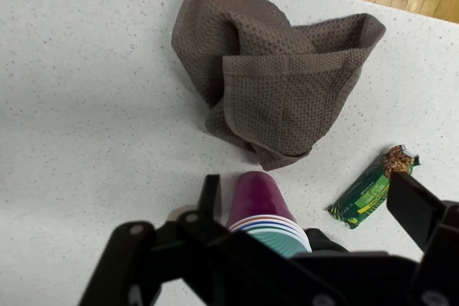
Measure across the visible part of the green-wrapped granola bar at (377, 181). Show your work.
Actual size: about 12.4 cm
Edge pixels: (339, 220), (408, 151)
Size in pixels = sqrt((408 - 339)^2 + (220 - 151)^2) = 98 px
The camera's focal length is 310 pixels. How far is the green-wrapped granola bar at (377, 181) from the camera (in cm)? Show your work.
Depth = focal length * actual size / size in pixels = 310 * 12.4 / 98 = 39.2 cm
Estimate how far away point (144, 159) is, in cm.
39.8
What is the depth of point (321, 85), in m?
0.307
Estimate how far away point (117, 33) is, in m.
0.335
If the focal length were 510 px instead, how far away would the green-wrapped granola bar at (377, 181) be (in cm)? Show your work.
Depth = focal length * actual size / size in pixels = 510 * 12.4 / 98 = 64.5 cm
